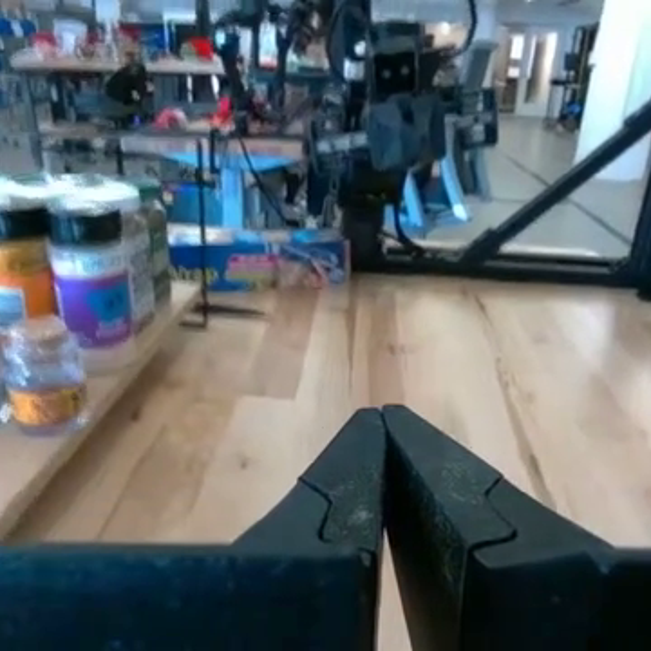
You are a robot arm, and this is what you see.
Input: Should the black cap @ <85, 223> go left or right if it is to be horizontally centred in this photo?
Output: Right.
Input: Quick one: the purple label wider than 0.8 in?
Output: Yes.
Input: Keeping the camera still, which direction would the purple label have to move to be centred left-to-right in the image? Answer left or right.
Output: Right.
